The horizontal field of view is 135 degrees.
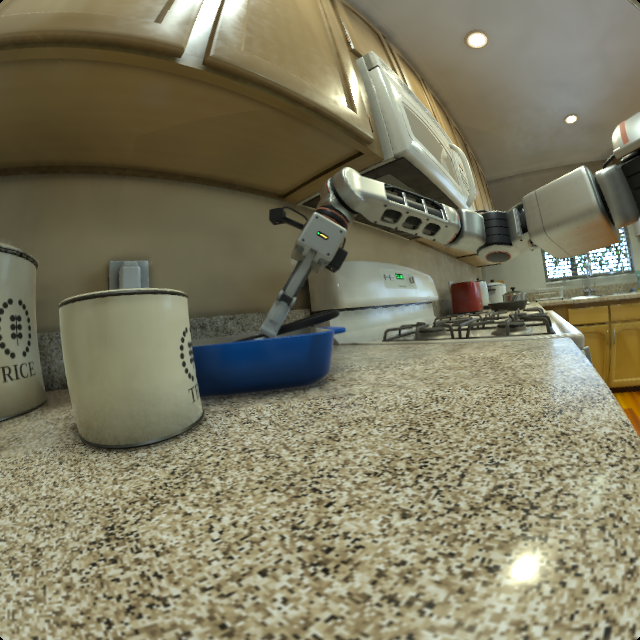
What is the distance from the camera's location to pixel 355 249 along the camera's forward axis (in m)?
0.97

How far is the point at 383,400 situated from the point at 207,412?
0.521 feet

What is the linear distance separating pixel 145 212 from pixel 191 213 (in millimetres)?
110

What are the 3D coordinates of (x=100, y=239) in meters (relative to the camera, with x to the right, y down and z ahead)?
(-0.430, -0.158, 0.393)

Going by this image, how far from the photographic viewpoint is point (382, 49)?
2.400 ft

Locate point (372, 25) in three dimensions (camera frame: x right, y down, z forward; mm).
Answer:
(247, -1383, 710)

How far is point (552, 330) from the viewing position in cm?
42.5

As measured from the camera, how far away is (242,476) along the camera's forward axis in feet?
0.39

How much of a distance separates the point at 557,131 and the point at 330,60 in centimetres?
250.4

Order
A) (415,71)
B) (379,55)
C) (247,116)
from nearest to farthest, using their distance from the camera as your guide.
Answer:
(247,116) → (379,55) → (415,71)

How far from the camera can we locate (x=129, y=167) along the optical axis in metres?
0.41

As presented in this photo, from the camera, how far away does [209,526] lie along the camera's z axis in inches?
3.06

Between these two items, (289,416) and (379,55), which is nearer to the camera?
(289,416)

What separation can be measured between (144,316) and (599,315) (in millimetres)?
2875

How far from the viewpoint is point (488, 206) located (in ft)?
6.43

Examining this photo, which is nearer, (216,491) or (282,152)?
(216,491)

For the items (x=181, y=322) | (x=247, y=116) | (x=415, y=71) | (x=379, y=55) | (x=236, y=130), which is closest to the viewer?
(x=181, y=322)

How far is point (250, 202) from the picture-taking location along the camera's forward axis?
2.150 feet

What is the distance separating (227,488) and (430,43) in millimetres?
1861

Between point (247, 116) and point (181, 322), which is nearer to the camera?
point (181, 322)

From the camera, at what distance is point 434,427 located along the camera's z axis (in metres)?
0.15

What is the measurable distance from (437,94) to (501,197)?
1802mm

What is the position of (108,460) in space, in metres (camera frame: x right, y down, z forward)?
(-0.135, 0.090, 0.120)
